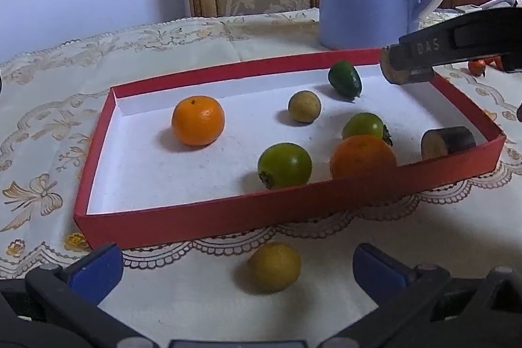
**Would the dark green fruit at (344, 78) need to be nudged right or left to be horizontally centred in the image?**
left

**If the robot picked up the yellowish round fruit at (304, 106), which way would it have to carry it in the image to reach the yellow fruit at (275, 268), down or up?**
down

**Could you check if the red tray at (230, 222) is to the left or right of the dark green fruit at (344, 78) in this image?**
left

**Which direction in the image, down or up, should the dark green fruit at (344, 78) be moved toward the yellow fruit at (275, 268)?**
down

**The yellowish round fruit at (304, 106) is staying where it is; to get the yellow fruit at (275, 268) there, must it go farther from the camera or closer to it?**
farther

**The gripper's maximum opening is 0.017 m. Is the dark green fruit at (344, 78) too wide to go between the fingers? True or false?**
true

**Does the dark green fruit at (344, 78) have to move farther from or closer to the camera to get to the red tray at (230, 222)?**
closer

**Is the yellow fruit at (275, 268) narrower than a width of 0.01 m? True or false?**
false

